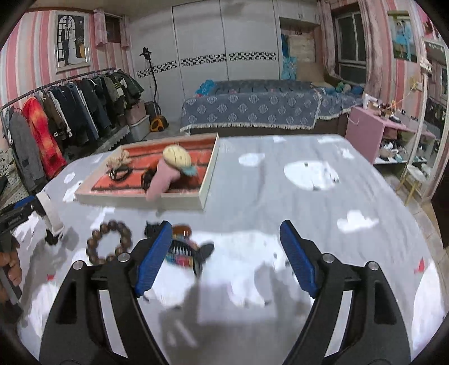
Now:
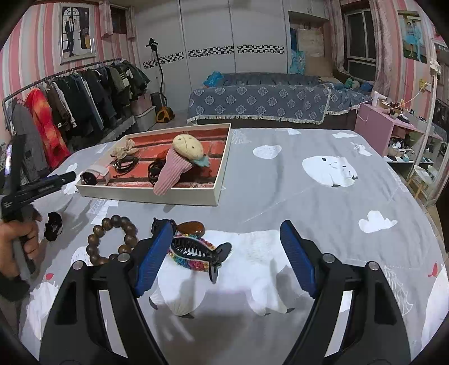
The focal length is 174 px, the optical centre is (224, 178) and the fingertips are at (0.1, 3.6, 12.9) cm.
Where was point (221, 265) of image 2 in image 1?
[205, 263]
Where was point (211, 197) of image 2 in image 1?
[197, 202]
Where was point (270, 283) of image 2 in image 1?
[248, 278]
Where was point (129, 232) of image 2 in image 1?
[125, 235]
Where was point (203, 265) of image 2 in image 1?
[188, 263]
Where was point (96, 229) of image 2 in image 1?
[94, 233]
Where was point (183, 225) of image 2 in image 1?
[174, 228]
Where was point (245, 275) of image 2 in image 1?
[226, 270]
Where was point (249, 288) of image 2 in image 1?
[229, 282]
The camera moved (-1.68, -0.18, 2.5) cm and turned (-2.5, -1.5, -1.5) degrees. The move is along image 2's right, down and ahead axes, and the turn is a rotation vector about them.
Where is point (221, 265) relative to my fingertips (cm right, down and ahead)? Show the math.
Match in image 1: (205, 263)
Lens distortion: too large to triangulate
Depth ≈ 17.4 cm
Right of the camera ≈ -0.3 cm
Down from the camera ≈ 9.6 cm
Offset = (right, down, depth) − fingertips = (-0.3, 9.6, 17.4) − (0.1, 3.6, 12.9) = (-0.4, 6.0, 4.5) cm
Is that point where the fingertips would close? no
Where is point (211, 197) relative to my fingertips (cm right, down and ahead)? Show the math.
Match in image 1: (197, 202)
Lens distortion: small
Without the rotation = (197, 202) rotated by (2.5, 1.5, 1.5) degrees = (201, 194)
Disparity in x = 201 − 211 = -10 px
Pixels from centre = 201 − 224 = -23 px
Depth = (focal length × move right − pixels from centre × move ahead) ÷ disparity = (174 × (-1.68) − (-23) × 2.5) ÷ (-10) = (-292.32 − (-57.5)) ÷ (-10) = -234.82 ÷ (-10) = 23.5 cm
Right of the camera = (x − centre x) × depth ÷ focal length = (211 − 224) × 23.5 ÷ 174 = -1.8 cm
Down from the camera = (y − centre y) × depth ÷ focal length = (197 − 178) × 23.5 ÷ 174 = 2.6 cm
Offset = (right, down, depth) − fingertips = (-1.8, 2.6, 23.5) − (0.1, 3.6, 12.9) = (-1.9, -1.0, 10.6) cm
Is that point where the fingertips would close? no
